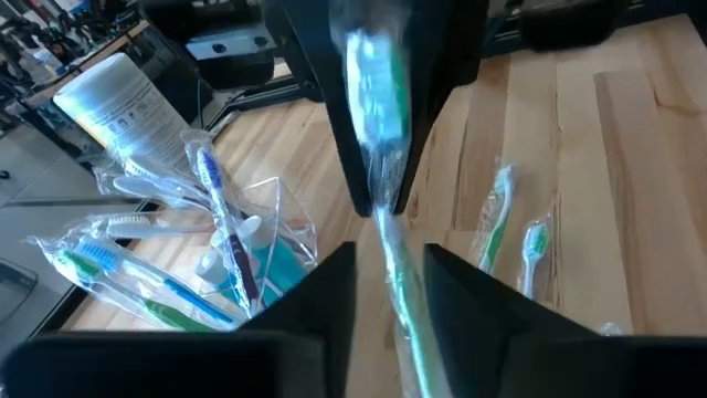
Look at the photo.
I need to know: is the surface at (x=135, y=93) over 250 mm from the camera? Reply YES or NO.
YES
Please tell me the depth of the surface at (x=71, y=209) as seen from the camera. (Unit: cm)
roughly 292.8 cm
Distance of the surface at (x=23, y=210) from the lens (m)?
roughly 3.254 m
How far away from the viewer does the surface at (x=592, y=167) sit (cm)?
roughly 31.3 cm
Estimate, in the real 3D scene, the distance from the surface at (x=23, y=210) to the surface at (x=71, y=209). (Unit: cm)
roughly 77.1 cm
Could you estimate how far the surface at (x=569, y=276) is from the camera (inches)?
roughly 10.2 in
